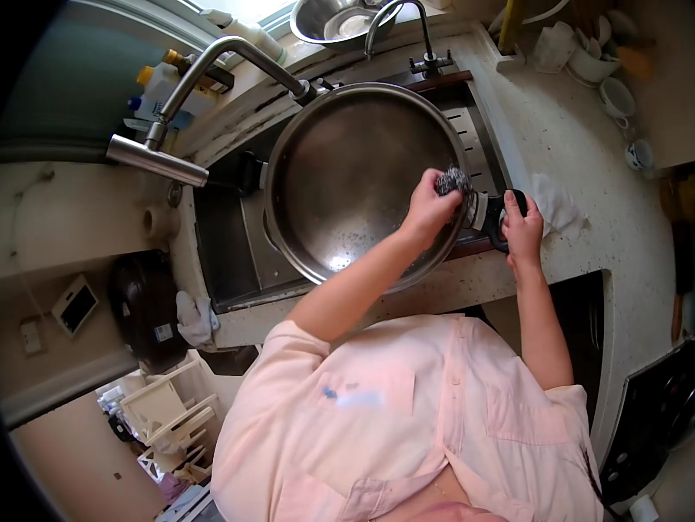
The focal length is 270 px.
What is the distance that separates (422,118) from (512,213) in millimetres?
198

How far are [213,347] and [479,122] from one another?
3.046 feet

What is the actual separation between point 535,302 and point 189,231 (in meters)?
0.85

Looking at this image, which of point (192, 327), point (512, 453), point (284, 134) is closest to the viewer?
point (512, 453)

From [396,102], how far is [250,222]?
0.68 metres

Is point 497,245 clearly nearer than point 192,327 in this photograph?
Yes

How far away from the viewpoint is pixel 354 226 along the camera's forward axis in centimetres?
52.6

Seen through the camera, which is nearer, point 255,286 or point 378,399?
point 378,399

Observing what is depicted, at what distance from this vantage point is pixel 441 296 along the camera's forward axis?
1.584 feet

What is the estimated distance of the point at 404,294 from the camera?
50.3 centimetres

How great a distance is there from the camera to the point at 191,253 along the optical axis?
2.330 feet

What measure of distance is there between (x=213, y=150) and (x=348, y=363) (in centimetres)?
67.9

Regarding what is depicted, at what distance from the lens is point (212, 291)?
28.02 inches

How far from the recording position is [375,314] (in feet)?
1.73

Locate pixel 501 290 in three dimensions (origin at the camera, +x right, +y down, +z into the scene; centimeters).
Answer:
(28.9, 5.5, 44.1)

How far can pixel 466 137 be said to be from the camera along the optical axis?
1.605 ft

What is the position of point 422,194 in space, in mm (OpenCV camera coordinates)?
(97, -89, 333)

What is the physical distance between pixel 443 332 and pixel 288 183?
0.39 m

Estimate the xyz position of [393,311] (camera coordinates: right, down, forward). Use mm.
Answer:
(89, 100, 514)

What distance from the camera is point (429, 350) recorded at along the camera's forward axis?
30.6 cm

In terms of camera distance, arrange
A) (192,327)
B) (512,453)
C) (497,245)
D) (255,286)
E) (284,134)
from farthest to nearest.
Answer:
(255,286)
(192,327)
(284,134)
(497,245)
(512,453)

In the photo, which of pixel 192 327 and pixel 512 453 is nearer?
pixel 512 453

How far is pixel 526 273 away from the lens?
0.29m
